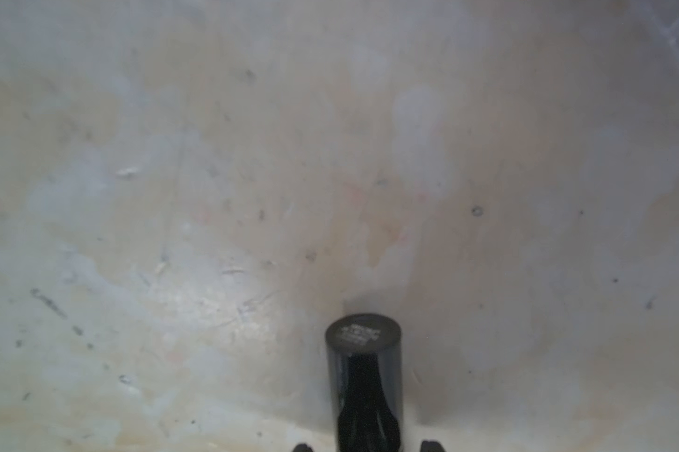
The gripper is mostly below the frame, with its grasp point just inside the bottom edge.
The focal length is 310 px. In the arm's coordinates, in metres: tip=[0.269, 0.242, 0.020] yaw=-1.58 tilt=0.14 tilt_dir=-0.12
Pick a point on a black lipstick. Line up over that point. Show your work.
Black lipstick: at (365, 399)
Spot straight below the gripper: (366, 450)
Gap right in the picture ≈ -0.001 m
Gap up in the picture ≈ 0.026 m
Picture right, in the arm's axes = (cos(yaw), sin(yaw)) = (cos(-1.58), sin(-1.58)) = (-0.009, -1.000)
Picture up, in the arm's axes = (-sin(yaw), cos(yaw)) = (1.000, -0.009)
Move = gap right × picture right + gap up × picture up = -0.001 × (-0.009, -1.000) + 0.026 × (1.000, -0.009) = (0.026, 0.001) m
Goal = tip + move = (0.269, 0.242) + (0.026, 0.001) = (0.295, 0.243) m
Distance to move = √(0.026² + 0.001²) = 0.026 m
Lined up before moving (within 0.02 m)? 0.026 ≥ 0.02, so no
